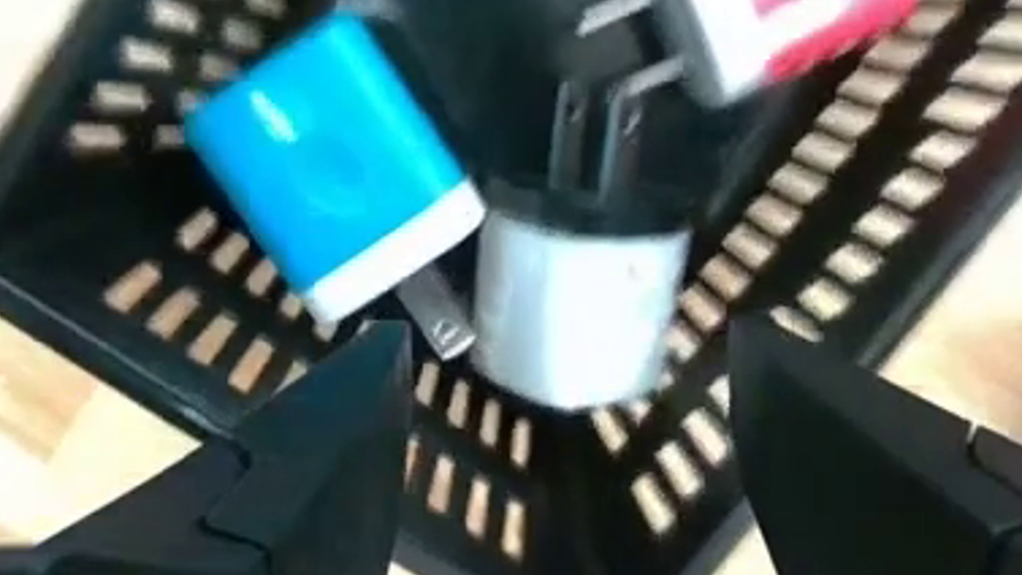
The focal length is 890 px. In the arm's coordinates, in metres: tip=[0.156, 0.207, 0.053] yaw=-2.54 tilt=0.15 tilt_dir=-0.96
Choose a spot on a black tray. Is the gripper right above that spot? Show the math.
Black tray: at (998, 88)
Where the gripper would land: (571, 291)
Error right in the picture ≈ 0.061 m
Error up in the picture ≈ 0.033 m
Picture right, in the arm's axes = (cos(yaw), sin(yaw)) = (cos(-2.54), sin(-2.54)) = (-0.824, -0.566)
Picture up, in the arm's axes = (-sin(yaw), cos(yaw)) = (0.566, -0.824)
Move = error right × picture right + error up × picture up = 0.061 × (-0.824, -0.566) + 0.033 × (0.566, -0.824) = (-0.032, -0.062) m
New position = tip + move = (0.156, 0.207) + (-0.032, -0.062) = (0.124, 0.145) m
Distance to move = √((-0.032)² + (-0.062)²) = 0.070 m
Lined up (within 0.02 m)? 0.070 ≥ 0.02, so no
